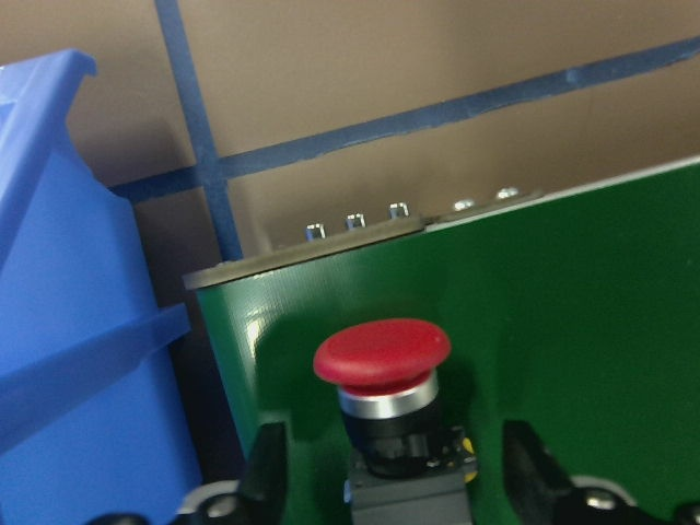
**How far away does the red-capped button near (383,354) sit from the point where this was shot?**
Around 5.9 in.

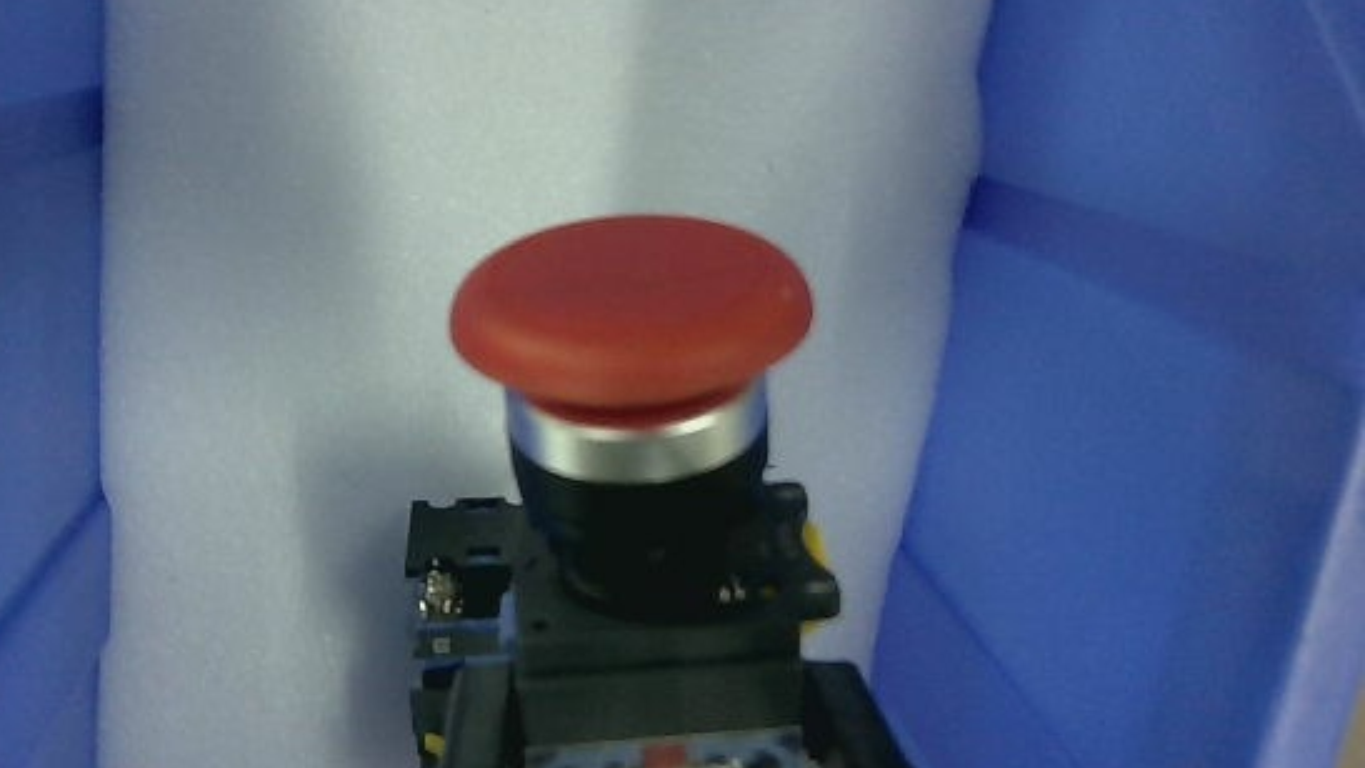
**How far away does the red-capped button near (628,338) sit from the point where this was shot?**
Around 5.3 in.

